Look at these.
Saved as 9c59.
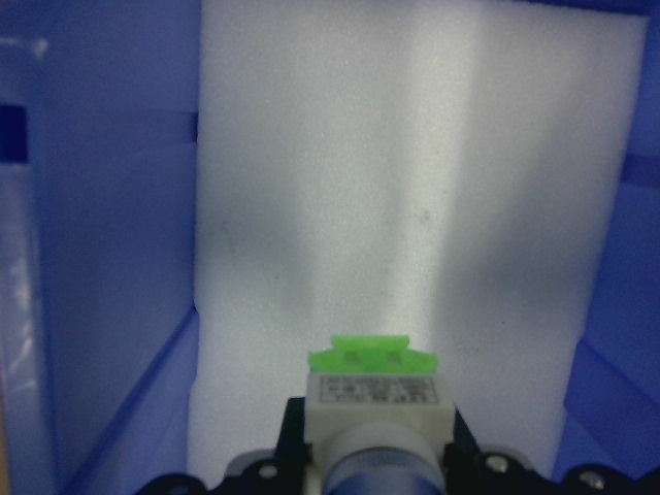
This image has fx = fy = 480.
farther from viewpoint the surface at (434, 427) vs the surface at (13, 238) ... the surface at (434, 427)
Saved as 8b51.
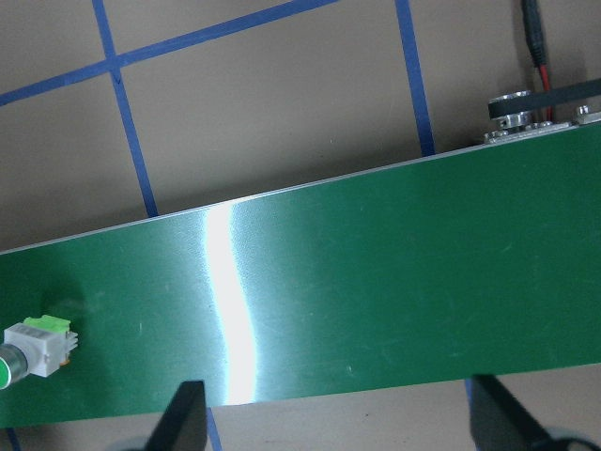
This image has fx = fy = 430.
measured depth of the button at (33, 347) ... 31.6cm
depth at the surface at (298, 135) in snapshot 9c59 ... 21.1cm
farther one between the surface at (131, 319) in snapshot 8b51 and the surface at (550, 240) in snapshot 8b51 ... the surface at (131, 319) in snapshot 8b51
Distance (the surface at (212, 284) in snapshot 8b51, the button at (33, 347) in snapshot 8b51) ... 13.9cm
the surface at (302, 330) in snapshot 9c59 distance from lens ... 23.4cm
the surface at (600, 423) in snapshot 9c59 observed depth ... 22.0cm
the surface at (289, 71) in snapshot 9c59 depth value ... 20.4cm
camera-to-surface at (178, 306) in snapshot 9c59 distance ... 20.3cm
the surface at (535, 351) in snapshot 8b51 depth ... 27.8cm
